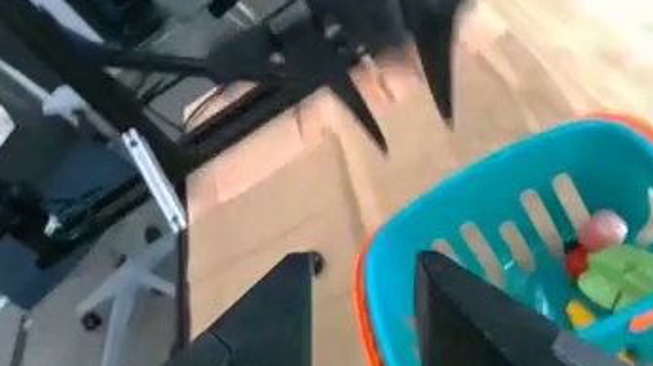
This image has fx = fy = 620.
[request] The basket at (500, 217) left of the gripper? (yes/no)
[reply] No
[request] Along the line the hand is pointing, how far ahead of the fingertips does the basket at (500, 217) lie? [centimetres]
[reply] About 34.8 cm
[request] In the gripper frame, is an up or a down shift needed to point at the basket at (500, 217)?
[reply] Down
